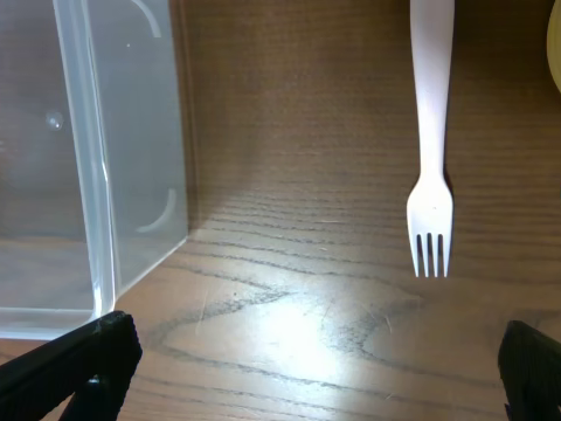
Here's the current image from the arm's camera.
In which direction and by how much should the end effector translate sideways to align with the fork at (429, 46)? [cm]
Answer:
I'd say 6.0 centimeters right.
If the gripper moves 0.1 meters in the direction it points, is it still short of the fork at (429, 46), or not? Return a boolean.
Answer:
true
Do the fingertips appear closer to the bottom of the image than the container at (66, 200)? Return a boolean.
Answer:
True.
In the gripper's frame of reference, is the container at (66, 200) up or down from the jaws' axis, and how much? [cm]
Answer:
Go 2.9 centimeters down.
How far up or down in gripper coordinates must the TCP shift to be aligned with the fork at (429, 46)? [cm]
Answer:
Move 6.7 centimeters up.
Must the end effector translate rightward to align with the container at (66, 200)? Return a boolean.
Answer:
false
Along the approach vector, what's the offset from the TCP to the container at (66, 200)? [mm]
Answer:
Looks like 159 millimeters.
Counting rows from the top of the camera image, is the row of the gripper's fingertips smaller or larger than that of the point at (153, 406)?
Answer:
The row number is smaller for the gripper's fingertips.
